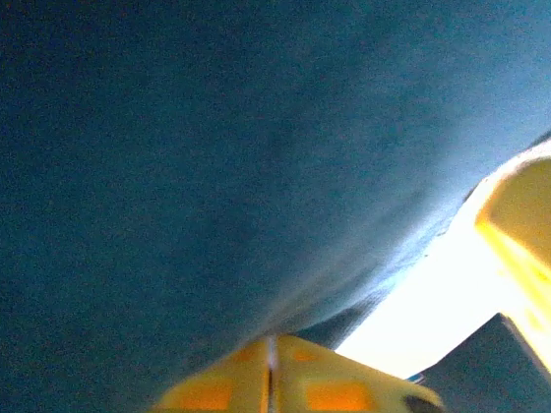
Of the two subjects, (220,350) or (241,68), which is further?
(220,350)

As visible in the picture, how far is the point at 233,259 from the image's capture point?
0.060 m

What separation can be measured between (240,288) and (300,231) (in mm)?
14

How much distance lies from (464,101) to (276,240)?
42mm

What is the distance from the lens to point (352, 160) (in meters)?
0.063

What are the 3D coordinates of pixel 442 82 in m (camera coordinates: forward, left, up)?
(0.062, -0.027, 0.020)

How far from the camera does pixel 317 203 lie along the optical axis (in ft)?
0.211

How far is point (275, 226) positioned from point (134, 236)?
22 mm

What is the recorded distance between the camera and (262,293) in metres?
0.069

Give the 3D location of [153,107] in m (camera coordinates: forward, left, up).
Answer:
(0.042, 0.013, 0.011)

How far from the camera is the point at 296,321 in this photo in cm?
9.6

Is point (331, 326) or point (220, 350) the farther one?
point (331, 326)

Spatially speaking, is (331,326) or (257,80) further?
(331,326)

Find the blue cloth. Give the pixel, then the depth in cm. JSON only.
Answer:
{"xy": [196, 155], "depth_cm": 4.7}

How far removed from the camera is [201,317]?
63 mm

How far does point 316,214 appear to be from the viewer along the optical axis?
0.066 m

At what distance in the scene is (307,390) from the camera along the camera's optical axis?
0.226ft
